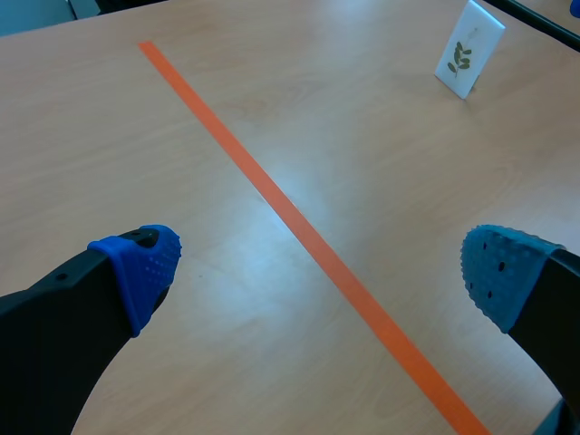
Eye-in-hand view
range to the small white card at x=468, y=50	43.5 cm
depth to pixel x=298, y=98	43.5 cm
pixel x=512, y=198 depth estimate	37.6 cm
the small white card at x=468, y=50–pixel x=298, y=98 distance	21.8 cm
